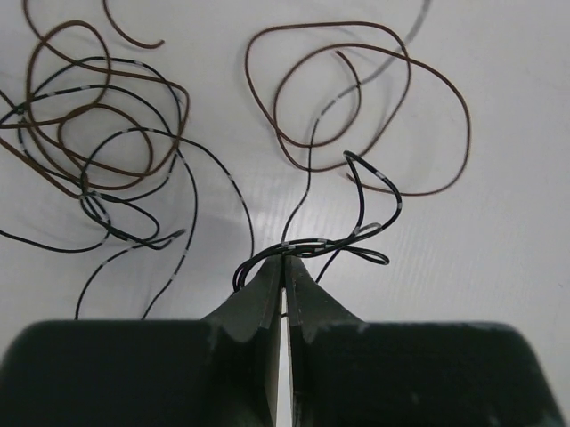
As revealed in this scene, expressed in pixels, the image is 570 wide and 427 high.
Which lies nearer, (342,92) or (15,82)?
(15,82)

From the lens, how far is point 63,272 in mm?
164

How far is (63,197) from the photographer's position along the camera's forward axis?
16.1 cm

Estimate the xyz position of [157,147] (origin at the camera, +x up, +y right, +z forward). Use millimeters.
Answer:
(35, -63, 170)

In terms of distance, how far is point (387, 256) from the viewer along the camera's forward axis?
213 mm

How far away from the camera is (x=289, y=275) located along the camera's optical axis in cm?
11.1

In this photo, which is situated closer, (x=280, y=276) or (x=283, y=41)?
(x=280, y=276)

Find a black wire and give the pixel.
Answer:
[307, 245]

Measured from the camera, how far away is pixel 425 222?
0.717ft

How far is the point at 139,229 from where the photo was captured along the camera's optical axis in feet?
0.56

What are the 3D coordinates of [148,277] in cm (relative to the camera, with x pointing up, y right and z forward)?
(-3.0, -7.0, 17.5)

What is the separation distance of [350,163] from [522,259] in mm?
150

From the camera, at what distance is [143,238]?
17.3cm

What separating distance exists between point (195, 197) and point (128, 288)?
0.06 m

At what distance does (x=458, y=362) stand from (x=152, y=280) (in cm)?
16.8

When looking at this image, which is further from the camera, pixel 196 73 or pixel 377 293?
pixel 377 293

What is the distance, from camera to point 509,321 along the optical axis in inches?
9.70

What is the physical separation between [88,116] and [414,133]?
17.7 centimetres
